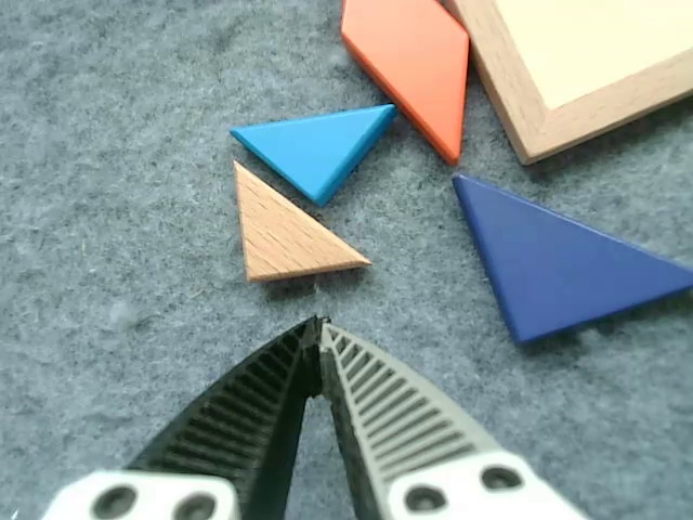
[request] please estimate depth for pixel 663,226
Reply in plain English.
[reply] Pixel 663,226 has a depth from the camera of 12.7cm.
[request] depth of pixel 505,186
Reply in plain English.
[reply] Pixel 505,186 lies at roughly 13.5cm from the camera.
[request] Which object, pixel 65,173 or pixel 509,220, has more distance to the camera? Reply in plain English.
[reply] Seen from the camera, of pixel 65,173 and pixel 509,220 the further one is pixel 65,173.
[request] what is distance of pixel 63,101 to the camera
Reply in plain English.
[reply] The depth at pixel 63,101 is 15.9cm.
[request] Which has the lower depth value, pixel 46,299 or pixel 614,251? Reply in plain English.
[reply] Of pixel 46,299 and pixel 614,251, the lower depth value goes to pixel 614,251.
